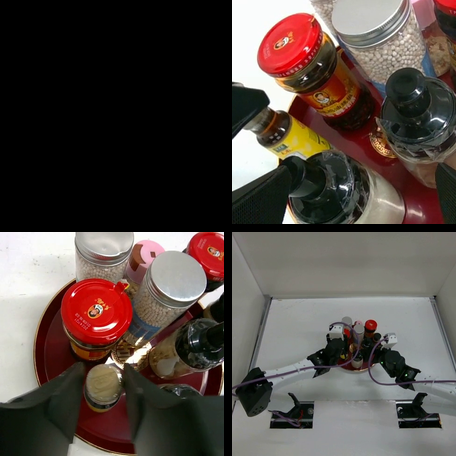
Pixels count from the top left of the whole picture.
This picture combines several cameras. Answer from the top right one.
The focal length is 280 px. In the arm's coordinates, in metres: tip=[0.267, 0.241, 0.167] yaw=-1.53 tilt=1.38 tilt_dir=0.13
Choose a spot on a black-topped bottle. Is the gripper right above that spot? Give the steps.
Black-topped bottle: at (339, 199)
Where the gripper would land: (426, 219)
Gap right in the picture ≈ -0.033 m
Gap up in the picture ≈ -0.004 m
Picture right, in the arm's axes = (cos(yaw), sin(yaw)) = (cos(-1.53), sin(-1.53)) = (0.041, -0.999)
Picture up, in the arm's axes = (-sin(yaw), cos(yaw)) = (0.999, 0.041)
Move = gap right × picture right + gap up × picture up = -0.033 × (0.041, -0.999) + (-0.004) × (0.999, 0.041) = (-0.005, 0.033) m
New position = tip + move = (0.267, 0.241) + (-0.005, 0.033) = (0.262, 0.274) m
Distance to move = √((-0.005)² + 0.033²) = 0.033 m
Lined up (within 0.02 m)? 0.033 ≥ 0.02, so no
